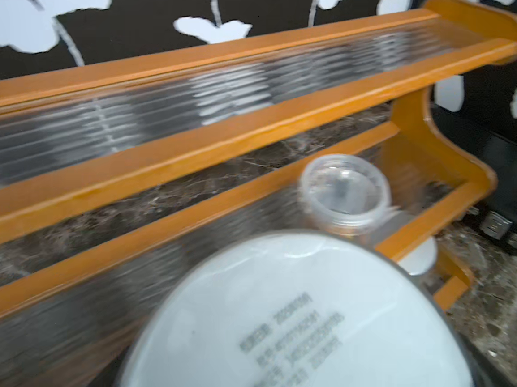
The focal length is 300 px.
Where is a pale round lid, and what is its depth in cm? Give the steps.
Pixel: (297, 350)
Opposite edges: (138, 341), (455, 341)
Apparent size = 455 - 138 = 317 px
Physical size ≈ 7.5 cm
Depth = focal length * physical size / apparent size = 300 * 7.5 / 317 = 7.1 cm
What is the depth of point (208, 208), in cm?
27.6
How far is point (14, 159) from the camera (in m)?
0.122
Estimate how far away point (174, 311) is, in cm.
7.5
